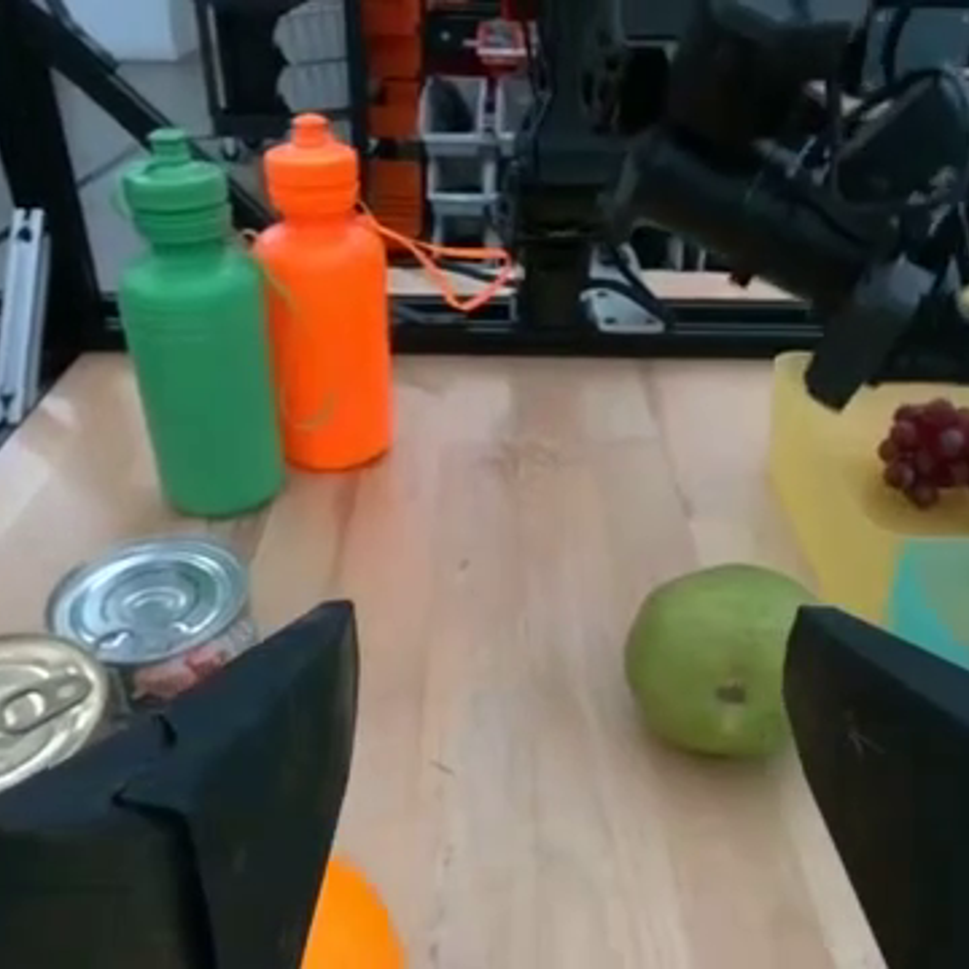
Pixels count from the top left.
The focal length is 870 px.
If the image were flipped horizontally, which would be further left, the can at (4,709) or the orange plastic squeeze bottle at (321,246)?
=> the orange plastic squeeze bottle
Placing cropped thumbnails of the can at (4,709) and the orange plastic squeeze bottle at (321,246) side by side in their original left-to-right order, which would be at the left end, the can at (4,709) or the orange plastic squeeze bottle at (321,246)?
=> the can
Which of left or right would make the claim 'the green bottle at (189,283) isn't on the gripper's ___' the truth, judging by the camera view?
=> right
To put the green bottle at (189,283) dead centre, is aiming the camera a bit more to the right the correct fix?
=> no
